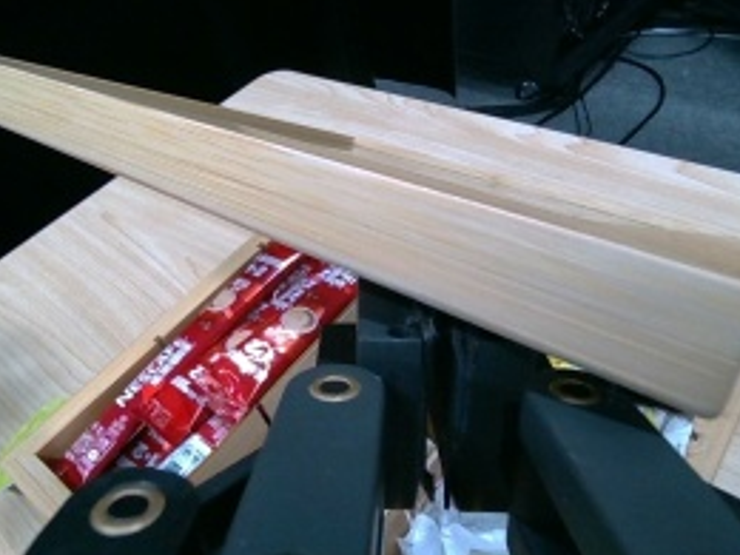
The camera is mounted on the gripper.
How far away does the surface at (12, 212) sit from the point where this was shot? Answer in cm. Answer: Its depth is about 90.9 cm.
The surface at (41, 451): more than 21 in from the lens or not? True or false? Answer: false
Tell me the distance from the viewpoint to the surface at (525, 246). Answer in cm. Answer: Roughly 6.9 cm.
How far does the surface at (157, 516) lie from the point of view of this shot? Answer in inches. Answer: Estimated at 2.2 in.
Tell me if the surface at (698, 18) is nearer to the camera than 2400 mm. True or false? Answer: true
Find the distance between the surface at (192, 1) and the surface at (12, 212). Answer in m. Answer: Approximately 0.468 m.
